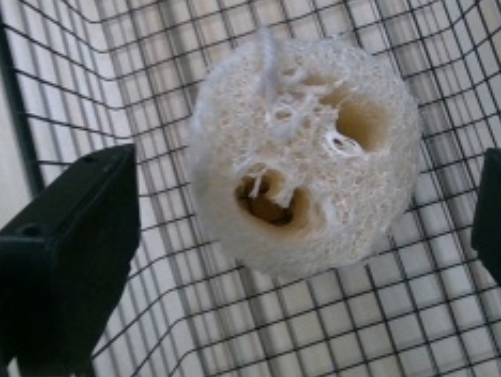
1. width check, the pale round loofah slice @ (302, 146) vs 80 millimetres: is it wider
Nope.
